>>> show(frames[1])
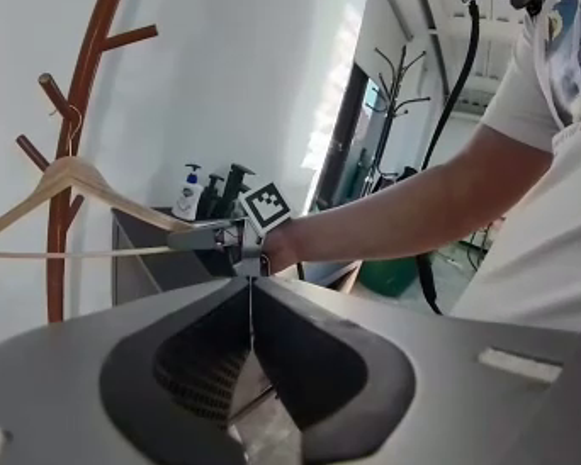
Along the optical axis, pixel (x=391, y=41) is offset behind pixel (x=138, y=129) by one thousand three hundred twenty-two millimetres.
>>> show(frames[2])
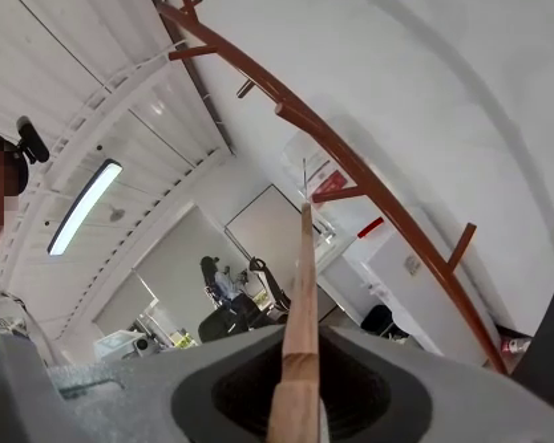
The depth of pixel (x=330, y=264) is one thousand two hundred sixty-one millimetres.
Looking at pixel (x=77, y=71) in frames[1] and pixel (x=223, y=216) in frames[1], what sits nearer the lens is pixel (x=77, y=71) in frames[1].
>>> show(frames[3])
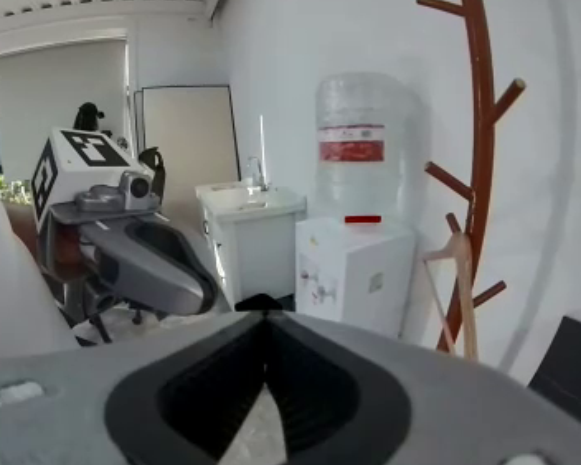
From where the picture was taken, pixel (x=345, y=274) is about six hundred sixty-nine millimetres away.
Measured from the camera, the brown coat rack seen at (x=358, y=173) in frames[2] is two hundred eighty-nine millimetres away.
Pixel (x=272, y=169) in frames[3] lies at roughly one thousand six hundred fifty-five millimetres from the camera.
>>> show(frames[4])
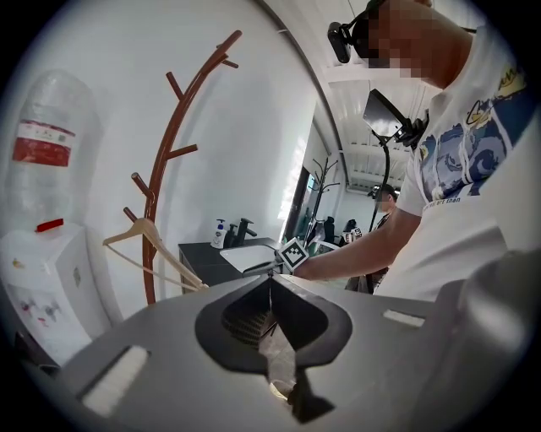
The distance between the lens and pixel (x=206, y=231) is seven hundred eight millimetres.
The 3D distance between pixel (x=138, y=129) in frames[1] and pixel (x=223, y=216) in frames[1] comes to four hundred fifteen millimetres.
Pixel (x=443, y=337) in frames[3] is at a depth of four hundred forty-four millimetres.
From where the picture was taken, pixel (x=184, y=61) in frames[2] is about one thousand four hundred one millimetres away.
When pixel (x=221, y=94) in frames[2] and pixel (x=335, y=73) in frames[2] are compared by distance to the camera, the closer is pixel (x=335, y=73) in frames[2].
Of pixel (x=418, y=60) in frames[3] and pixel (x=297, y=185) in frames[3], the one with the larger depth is pixel (x=297, y=185) in frames[3].
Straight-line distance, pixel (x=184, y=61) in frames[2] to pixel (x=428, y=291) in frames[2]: two thousand two hundred forty-three millimetres.
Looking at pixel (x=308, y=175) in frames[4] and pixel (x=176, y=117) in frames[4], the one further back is pixel (x=308, y=175) in frames[4].
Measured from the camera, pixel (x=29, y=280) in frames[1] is five hundred twenty-six millimetres away.
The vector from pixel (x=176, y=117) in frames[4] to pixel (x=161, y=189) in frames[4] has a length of three hundred sixty millimetres.
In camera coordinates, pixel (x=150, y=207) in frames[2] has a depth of three thousand one hundred ninety-four millimetres.
